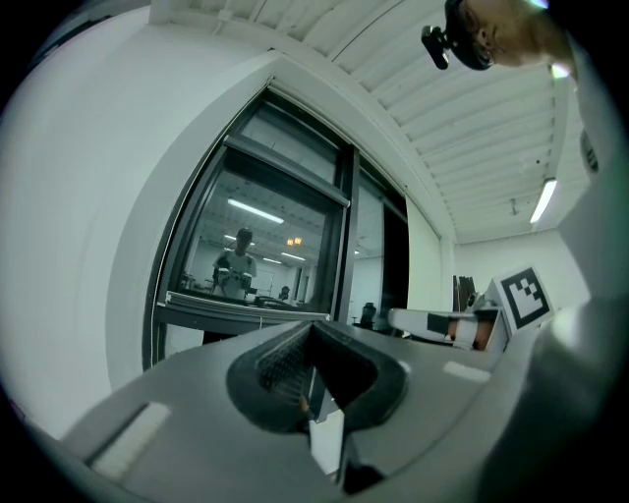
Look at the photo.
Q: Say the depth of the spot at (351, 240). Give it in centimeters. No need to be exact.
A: About 82 cm
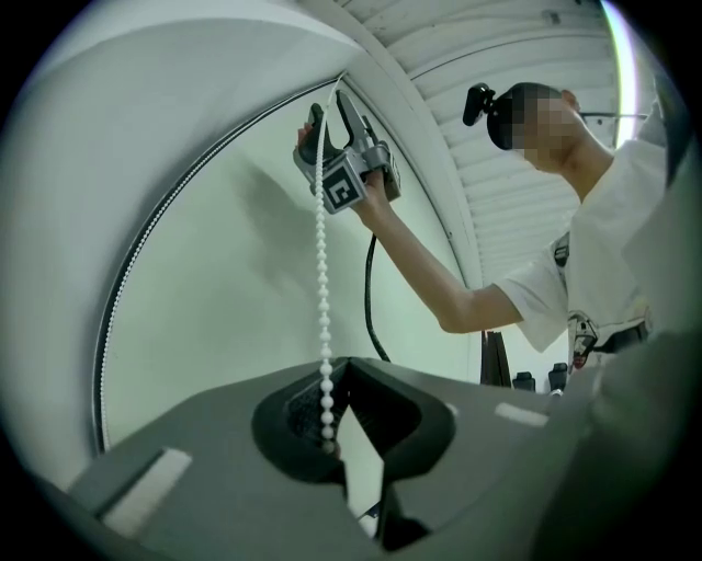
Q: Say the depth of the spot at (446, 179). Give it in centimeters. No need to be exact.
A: About 108 cm
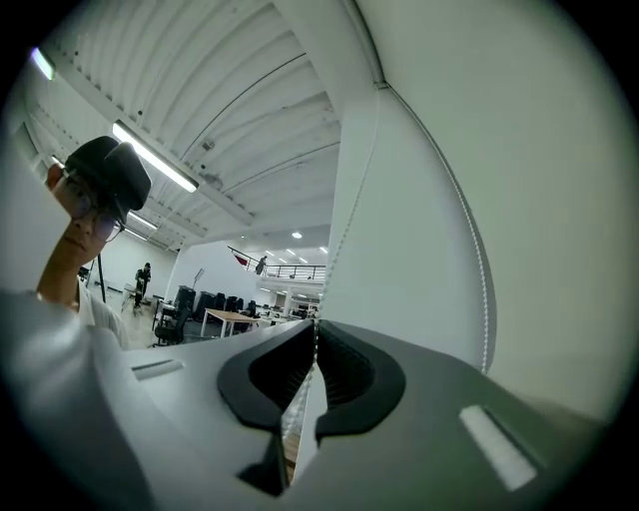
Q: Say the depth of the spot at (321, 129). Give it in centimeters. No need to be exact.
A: About 96 cm
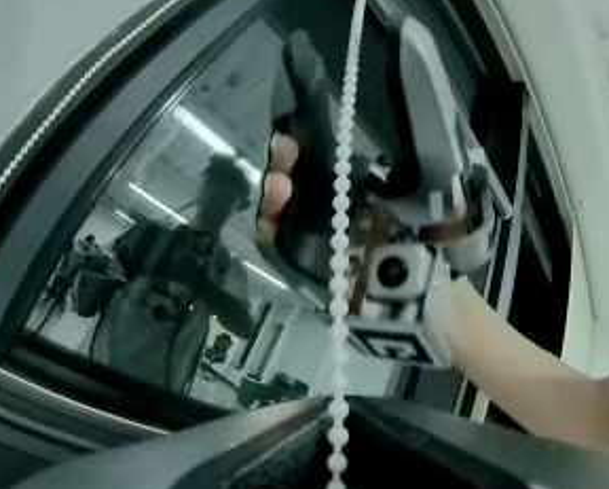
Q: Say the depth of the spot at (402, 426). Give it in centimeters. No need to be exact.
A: About 8 cm
